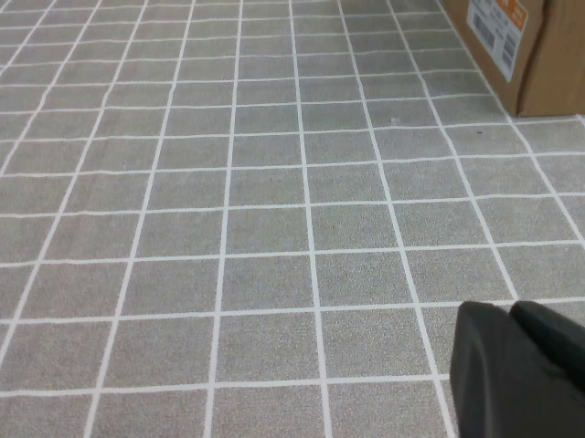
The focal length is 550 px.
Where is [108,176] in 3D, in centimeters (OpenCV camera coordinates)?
(-11.5, -3.5, 35.4)

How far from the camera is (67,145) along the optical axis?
0.380 meters

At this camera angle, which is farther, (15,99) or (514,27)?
(15,99)

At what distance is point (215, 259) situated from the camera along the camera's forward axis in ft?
0.976

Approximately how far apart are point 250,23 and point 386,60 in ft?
0.464

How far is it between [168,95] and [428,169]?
207 millimetres

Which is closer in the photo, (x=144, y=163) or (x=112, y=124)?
(x=144, y=163)

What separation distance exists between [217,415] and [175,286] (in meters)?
0.077

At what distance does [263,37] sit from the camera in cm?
50.1

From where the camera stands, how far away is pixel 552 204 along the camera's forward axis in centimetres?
32.6

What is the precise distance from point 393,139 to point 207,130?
13.0 centimetres

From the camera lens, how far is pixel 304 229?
314 mm

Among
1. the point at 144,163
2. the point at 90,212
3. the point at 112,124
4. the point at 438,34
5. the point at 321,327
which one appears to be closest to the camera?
the point at 321,327

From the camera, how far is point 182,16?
53.8cm

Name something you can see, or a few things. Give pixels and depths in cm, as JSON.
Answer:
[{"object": "printed label", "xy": [498, 31], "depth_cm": 40.6}]

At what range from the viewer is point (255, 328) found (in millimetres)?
264

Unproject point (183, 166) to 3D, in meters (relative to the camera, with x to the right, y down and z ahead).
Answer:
(-0.069, -0.042, 0.360)

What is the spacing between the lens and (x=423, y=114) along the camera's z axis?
401 millimetres
